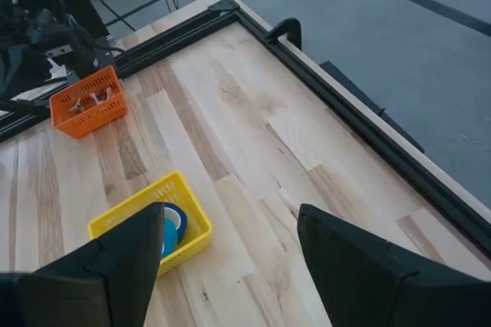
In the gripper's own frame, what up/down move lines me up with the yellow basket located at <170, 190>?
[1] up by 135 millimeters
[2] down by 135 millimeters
2
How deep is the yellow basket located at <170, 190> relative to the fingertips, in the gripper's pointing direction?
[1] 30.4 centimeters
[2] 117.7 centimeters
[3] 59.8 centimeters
1
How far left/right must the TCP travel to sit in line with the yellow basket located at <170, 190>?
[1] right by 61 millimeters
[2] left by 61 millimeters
2
